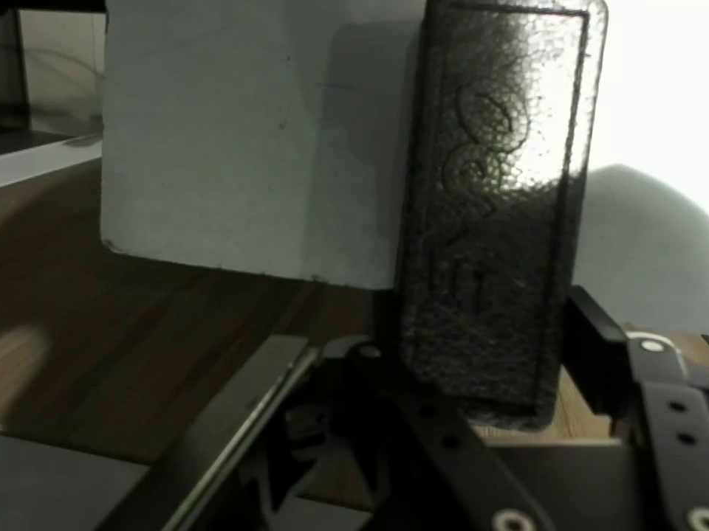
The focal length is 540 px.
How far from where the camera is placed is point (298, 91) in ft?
0.624

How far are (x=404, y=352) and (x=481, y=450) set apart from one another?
0.073m

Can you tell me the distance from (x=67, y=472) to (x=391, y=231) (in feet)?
0.845

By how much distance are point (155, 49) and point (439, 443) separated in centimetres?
17.6

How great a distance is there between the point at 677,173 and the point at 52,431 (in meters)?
0.366

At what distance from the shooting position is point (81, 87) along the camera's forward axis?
1.219 metres

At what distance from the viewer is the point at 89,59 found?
1.195 meters

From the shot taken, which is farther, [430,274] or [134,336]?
[134,336]

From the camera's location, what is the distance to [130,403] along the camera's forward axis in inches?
14.94

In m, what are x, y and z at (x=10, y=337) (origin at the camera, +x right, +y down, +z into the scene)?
(-0.268, 0.056, 0.440)

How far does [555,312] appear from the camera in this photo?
0.149 m

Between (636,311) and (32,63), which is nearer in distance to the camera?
(636,311)

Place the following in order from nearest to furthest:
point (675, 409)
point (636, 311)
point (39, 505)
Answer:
1. point (675, 409)
2. point (636, 311)
3. point (39, 505)

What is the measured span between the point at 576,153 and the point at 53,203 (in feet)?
2.462

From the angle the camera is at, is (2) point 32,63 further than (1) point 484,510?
Yes

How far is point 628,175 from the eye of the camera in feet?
0.566

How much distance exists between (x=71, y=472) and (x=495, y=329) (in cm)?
28.3

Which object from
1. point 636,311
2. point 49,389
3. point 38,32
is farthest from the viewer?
point 38,32

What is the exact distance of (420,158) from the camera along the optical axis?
152 mm

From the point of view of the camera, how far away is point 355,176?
18.9 centimetres

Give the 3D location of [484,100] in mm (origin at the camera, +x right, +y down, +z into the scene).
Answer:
(36, -45, 147)

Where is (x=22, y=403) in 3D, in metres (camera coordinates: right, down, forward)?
(-0.218, 0.091, 0.370)

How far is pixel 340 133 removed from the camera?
189mm
